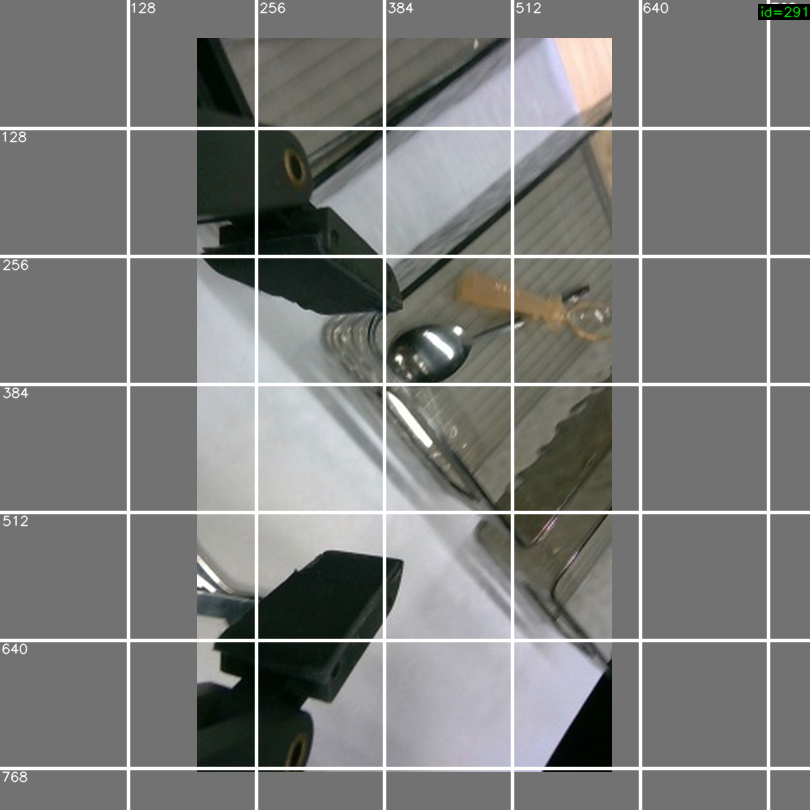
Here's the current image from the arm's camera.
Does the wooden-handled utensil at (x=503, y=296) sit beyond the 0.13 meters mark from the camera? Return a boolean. True
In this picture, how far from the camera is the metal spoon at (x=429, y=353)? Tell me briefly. About 0.237 meters.
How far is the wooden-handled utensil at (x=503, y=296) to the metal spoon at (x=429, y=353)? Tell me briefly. Best guess: 0.061 meters.
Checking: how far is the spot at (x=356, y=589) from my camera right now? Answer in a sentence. That's 0.086 meters.
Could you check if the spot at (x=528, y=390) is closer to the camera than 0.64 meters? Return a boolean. True
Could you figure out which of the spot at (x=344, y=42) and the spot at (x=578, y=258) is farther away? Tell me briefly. the spot at (x=578, y=258)
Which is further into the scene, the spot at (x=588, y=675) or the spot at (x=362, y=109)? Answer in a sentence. The spot at (x=588, y=675) is farther.
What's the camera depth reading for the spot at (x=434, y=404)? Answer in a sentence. The spot at (x=434, y=404) sits about 0.252 meters away.
